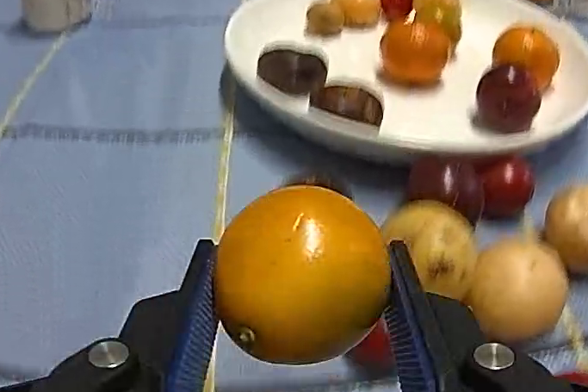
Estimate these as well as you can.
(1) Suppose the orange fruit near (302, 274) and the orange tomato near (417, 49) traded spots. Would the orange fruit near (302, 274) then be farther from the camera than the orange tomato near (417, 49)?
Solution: Yes
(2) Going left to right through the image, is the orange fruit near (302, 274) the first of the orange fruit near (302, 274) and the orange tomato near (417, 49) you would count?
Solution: Yes
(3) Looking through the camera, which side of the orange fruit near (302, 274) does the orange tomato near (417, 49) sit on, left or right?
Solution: Right
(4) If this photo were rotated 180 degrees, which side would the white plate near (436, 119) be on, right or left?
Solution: Left
